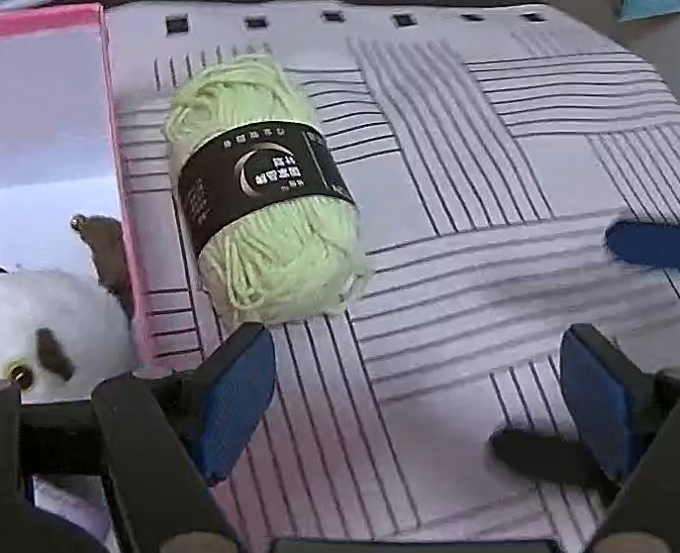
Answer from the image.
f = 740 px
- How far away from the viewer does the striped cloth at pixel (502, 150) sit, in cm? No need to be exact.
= 42
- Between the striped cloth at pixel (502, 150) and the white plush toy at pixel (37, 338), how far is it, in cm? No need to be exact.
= 28
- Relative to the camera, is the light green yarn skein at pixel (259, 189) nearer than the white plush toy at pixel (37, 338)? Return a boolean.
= false
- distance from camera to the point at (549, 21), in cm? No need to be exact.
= 53
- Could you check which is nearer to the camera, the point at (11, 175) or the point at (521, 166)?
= point at (11, 175)
